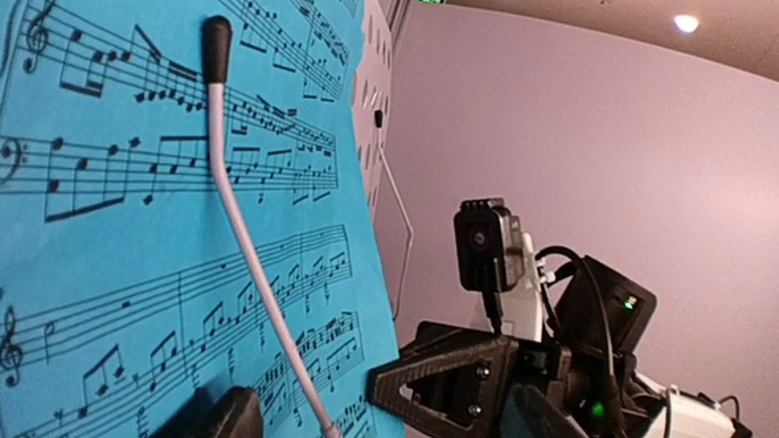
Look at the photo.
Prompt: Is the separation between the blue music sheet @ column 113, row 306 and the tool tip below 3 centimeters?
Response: no

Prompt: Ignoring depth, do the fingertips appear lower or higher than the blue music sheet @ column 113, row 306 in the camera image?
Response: lower

